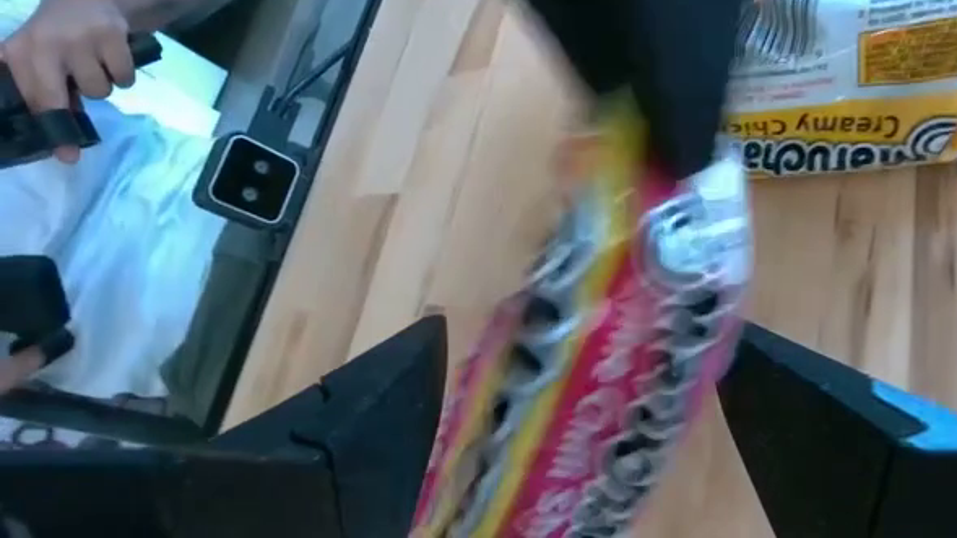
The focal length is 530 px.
the packet @ (886, 34) side relative to gripper (left/right): Right.
Cam-frame end effector up/down to face the packet @ (886, 34): Up.
remaining end effector advance to the packet @ (886, 34): 3.8 cm.
